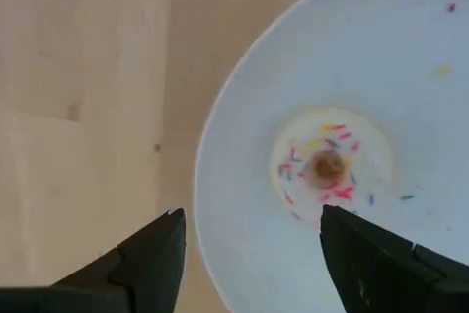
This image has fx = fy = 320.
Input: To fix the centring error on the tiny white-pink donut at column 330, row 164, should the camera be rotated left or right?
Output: right
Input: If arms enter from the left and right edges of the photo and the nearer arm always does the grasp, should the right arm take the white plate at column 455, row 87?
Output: yes
